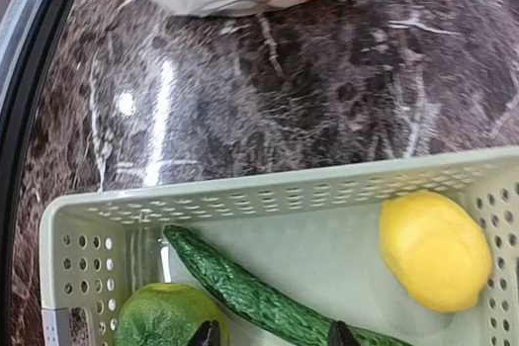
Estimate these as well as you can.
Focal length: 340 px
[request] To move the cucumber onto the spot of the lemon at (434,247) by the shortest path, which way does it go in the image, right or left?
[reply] Right.
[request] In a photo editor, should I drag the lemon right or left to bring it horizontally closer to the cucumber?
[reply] Left.
